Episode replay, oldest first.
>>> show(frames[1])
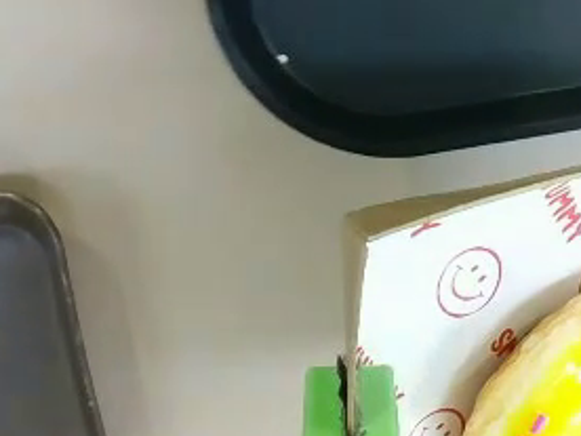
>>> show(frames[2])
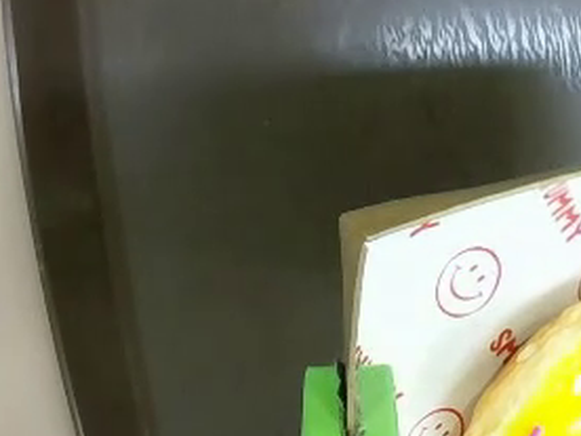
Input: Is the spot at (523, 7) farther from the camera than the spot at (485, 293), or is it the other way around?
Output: spot at (523, 7)
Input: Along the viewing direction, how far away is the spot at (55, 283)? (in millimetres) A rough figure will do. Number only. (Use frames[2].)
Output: 279
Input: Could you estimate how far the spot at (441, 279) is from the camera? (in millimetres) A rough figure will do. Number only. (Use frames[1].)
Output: 158
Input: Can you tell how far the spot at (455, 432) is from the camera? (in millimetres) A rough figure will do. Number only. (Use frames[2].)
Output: 176
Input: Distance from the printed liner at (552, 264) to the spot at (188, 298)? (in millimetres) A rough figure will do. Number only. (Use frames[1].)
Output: 251
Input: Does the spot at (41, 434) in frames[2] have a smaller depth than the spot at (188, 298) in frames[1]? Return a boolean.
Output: true
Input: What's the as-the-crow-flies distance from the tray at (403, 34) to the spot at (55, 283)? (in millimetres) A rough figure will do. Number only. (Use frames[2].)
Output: 157
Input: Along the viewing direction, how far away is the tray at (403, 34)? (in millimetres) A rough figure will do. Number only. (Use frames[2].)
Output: 260
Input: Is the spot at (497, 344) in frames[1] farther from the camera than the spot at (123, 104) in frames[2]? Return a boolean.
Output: false
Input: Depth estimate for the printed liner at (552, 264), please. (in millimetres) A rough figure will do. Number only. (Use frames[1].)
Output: 165
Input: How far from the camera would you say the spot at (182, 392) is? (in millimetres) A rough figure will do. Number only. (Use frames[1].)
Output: 397
